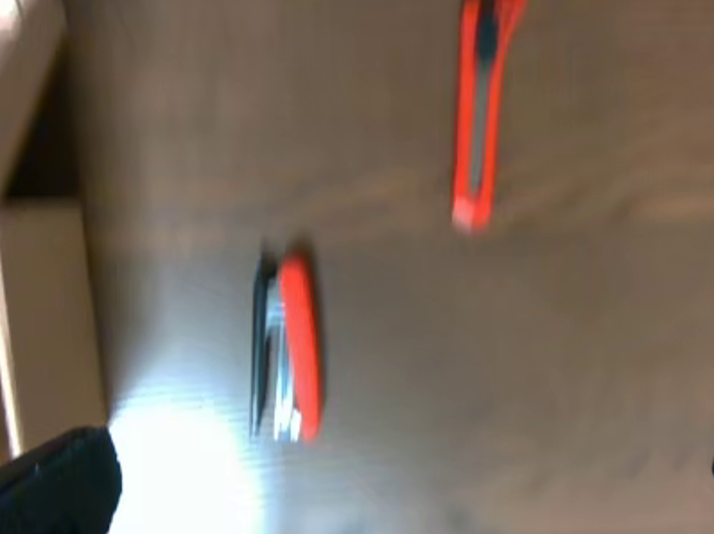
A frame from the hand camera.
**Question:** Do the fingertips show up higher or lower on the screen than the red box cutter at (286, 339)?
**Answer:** The fingertips are lower in the image.

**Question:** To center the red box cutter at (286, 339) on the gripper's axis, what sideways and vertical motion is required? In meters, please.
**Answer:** The sideways and vertical offset from the gripper's axis to the red box cutter at (286, 339) is 0.064 m left and 0.111 m down.

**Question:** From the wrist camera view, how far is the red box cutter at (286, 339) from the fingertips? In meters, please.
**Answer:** About 0.247 m from the red box cutter at (286, 339).

